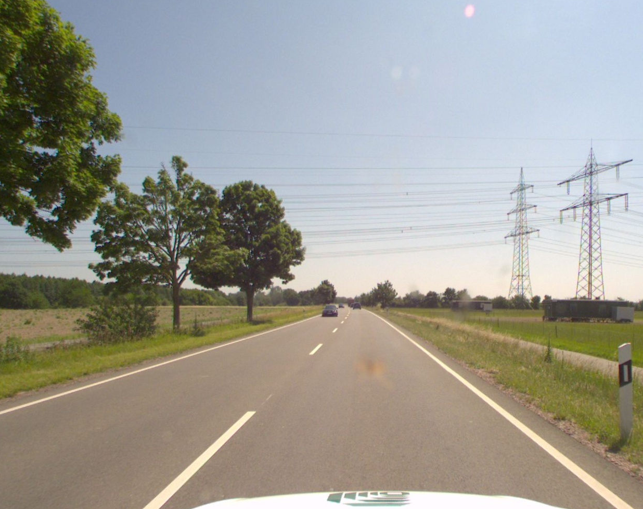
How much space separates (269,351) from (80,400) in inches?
320

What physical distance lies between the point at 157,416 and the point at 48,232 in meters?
7.70

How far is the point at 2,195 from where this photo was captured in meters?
12.4

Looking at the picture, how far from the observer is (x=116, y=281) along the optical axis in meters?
25.8

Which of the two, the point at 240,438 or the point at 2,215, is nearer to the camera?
the point at 240,438

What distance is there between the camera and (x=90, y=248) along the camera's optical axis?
2252 cm

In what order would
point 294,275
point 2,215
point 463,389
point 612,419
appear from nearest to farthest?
point 612,419 → point 463,389 → point 2,215 → point 294,275

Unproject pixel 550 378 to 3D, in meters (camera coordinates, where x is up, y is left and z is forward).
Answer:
(-2.61, -4.92, 10.24)

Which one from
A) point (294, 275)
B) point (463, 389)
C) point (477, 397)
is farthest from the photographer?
point (294, 275)

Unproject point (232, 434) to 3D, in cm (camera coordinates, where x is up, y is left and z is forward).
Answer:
(-210, 103, 589)

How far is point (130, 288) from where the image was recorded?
24.5 metres

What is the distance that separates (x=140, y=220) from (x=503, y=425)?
66.9ft

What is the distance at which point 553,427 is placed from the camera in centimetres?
567

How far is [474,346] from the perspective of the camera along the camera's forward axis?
17473 millimetres

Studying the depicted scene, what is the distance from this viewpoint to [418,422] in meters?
6.15

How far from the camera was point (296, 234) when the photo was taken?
41.0m

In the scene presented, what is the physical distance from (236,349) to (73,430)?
35.5 ft

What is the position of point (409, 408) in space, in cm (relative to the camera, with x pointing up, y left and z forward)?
(-220, -129, 704)

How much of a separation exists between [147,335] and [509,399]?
1761 centimetres

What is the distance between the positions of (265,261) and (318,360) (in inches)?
989

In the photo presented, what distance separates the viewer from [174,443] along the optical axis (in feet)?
18.2

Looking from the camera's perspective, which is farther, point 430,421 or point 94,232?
point 94,232

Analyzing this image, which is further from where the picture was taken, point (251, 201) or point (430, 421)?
point (251, 201)
